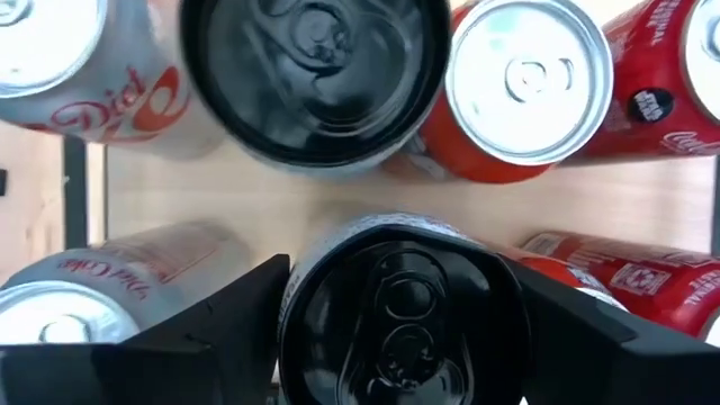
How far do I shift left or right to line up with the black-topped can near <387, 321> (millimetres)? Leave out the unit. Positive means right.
-4
